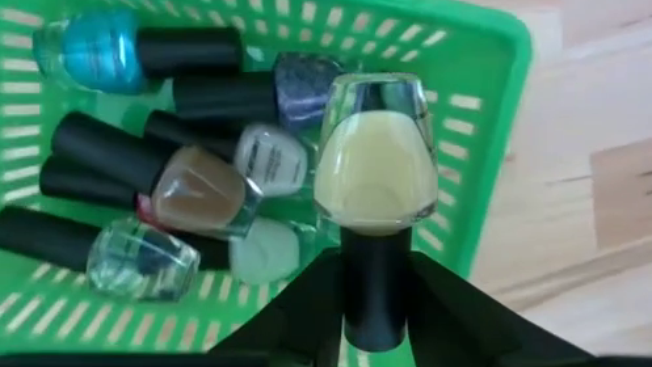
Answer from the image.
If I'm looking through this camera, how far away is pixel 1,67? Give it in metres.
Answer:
Roughly 0.121 m.
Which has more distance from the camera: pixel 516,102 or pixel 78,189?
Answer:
pixel 78,189
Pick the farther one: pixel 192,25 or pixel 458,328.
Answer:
Pixel 192,25 lies farther out.
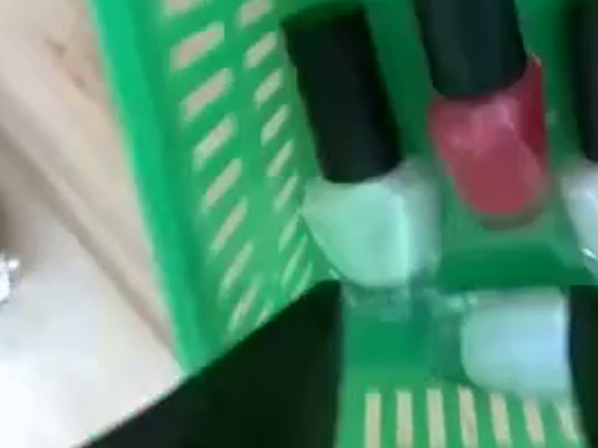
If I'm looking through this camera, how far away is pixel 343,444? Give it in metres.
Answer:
Roughly 0.161 m.
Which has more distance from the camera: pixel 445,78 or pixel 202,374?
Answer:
pixel 445,78
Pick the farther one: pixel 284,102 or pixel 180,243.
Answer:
Pixel 284,102 lies farther out.
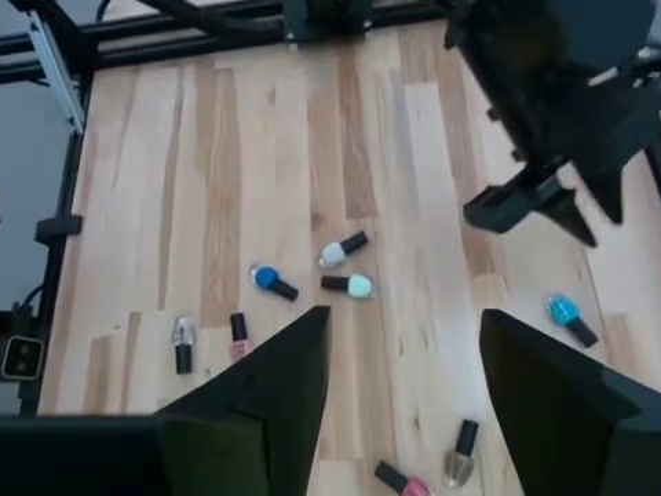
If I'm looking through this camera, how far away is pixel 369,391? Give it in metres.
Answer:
Roughly 0.463 m.
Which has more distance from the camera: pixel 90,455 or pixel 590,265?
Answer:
pixel 590,265
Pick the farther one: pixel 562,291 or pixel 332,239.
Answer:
Pixel 332,239 lies farther out.
